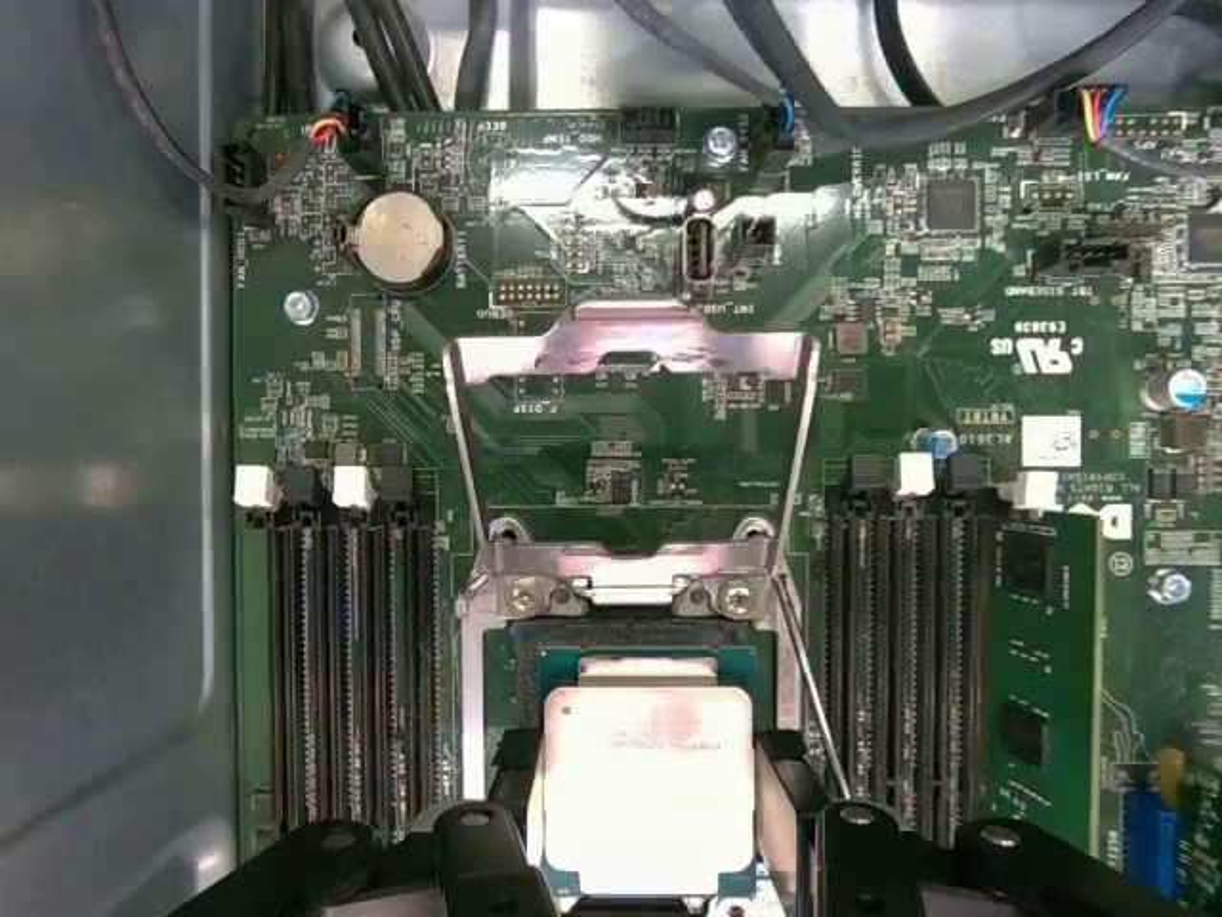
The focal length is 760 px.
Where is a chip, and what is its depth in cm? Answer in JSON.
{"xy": [951, 211], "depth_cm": 16.8}
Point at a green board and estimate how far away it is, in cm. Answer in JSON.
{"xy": [909, 258], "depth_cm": 16.9}
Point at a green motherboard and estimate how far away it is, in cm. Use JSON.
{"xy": [1003, 287], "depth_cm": 16.8}
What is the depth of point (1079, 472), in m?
0.168
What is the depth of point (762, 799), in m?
0.144
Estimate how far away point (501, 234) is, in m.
0.170
